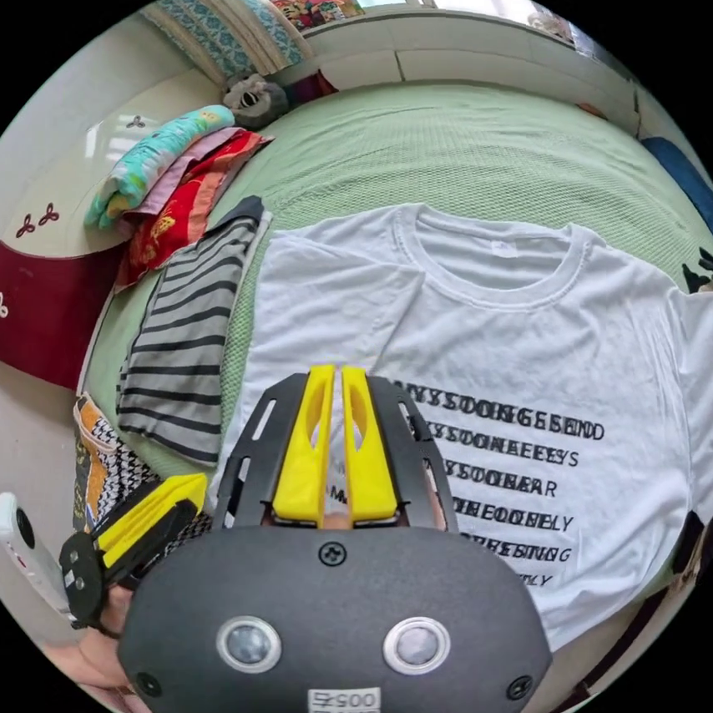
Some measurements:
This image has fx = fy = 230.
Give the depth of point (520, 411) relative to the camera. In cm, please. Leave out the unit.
15.0
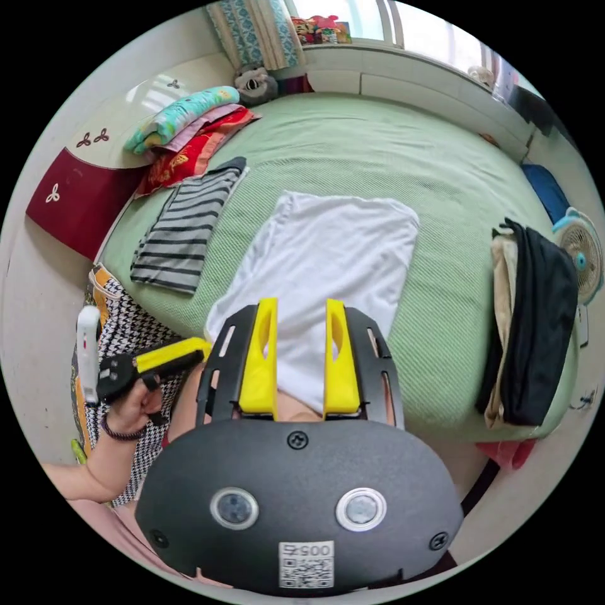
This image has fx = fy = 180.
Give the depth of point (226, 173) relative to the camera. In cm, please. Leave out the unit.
34.5
